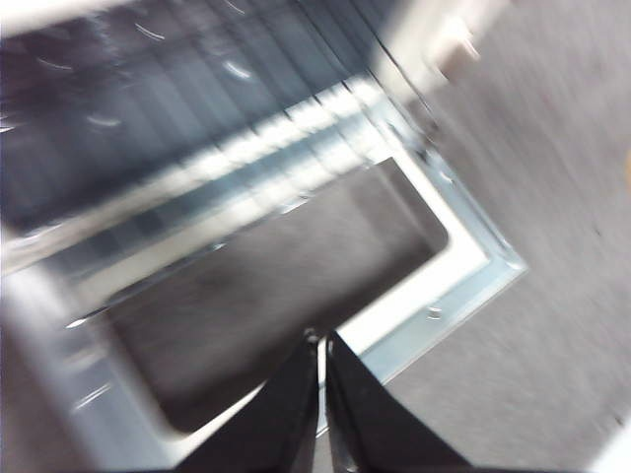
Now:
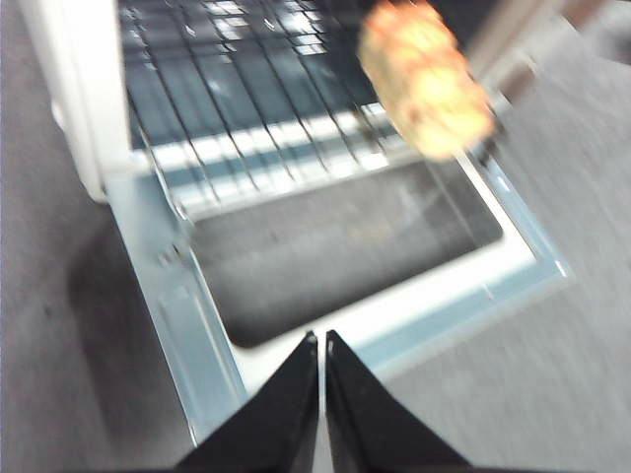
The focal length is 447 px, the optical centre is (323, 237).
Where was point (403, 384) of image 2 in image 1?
hidden
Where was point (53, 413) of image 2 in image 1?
out of view
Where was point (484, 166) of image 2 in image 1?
[423, 159]
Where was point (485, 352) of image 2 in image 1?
[443, 359]
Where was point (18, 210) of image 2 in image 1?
out of view
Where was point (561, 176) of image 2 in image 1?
[519, 138]
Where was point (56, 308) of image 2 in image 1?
out of view
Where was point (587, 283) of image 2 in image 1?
[548, 258]
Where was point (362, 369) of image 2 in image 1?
on the gripper
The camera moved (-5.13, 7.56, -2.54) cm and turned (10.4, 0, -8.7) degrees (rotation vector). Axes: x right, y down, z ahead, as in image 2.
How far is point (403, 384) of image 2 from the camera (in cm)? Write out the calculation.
In image 1: hidden, so can't triangulate
Depth by eye ≈ 30.5 cm
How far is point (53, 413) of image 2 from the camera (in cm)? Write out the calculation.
In image 1: out of view, so can't triangulate
Depth by eye ≈ 23.7 cm
